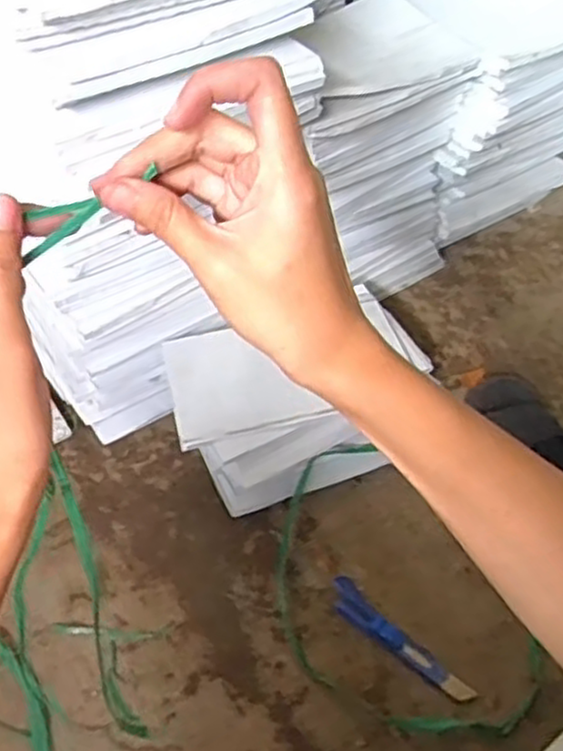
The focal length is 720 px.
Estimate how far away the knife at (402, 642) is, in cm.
70.4
